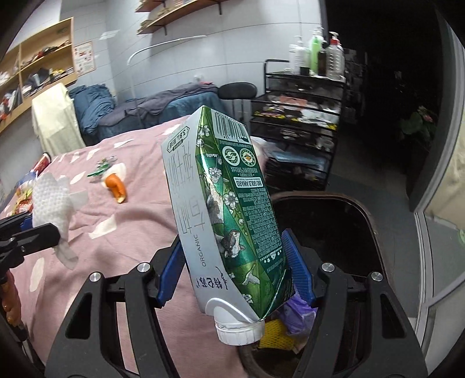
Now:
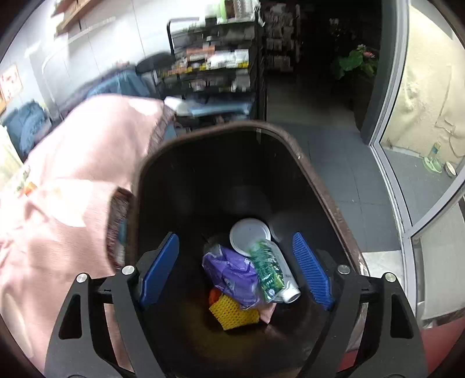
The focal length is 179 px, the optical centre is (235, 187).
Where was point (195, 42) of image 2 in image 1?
[286, 88]
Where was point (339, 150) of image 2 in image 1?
[387, 214]
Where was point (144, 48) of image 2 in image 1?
[227, 73]
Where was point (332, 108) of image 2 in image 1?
[387, 170]
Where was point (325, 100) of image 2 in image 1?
[382, 160]
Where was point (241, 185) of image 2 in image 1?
[317, 239]
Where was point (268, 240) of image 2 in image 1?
hidden
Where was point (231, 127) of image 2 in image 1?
[330, 195]
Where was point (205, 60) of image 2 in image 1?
[297, 111]
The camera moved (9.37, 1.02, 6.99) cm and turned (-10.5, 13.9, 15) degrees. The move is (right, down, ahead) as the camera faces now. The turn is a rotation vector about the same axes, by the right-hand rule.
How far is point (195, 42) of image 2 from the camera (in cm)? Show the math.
Same point in image 1: (286, 88)
Lens distortion: too large to triangulate
Depth ≈ 49.6 cm
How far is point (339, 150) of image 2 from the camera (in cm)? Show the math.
Same point in image 1: (387, 214)
Lens distortion: too large to triangulate
Depth ≈ 114.0 cm
